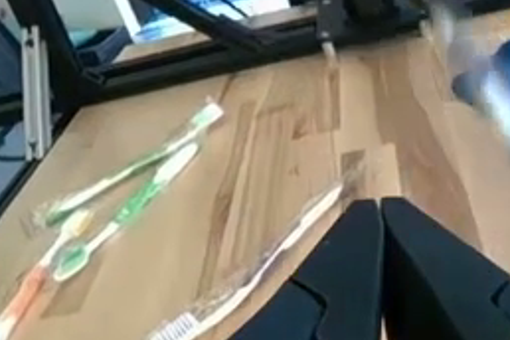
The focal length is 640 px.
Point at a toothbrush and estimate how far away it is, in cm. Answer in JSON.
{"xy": [74, 259], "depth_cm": 47.8}
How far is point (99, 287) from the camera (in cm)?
44.7
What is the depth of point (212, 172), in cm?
54.5
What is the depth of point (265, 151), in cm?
55.6
